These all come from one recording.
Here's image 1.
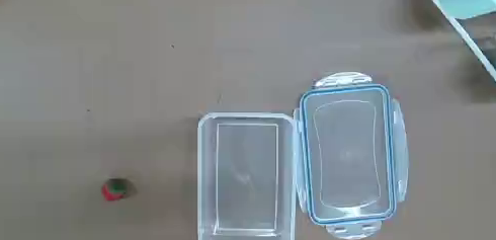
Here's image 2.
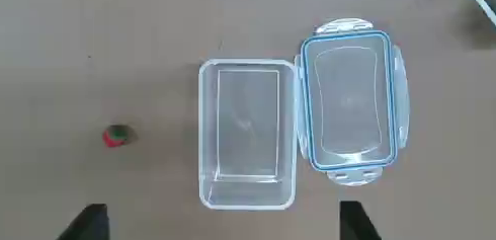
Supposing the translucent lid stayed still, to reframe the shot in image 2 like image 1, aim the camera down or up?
up

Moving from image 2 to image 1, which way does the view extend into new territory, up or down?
up

